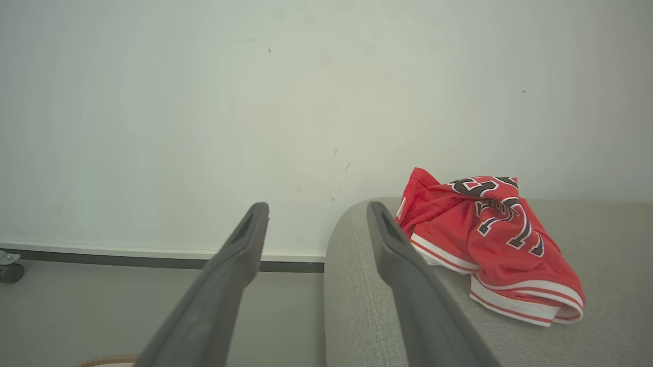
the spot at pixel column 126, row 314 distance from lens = 58.4 centimetres
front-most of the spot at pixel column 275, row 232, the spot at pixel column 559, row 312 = the spot at pixel column 559, row 312
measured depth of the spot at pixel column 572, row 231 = 36.4 centimetres
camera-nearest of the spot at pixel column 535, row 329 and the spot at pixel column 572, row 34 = the spot at pixel column 535, row 329
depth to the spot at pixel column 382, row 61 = 49.4 centimetres
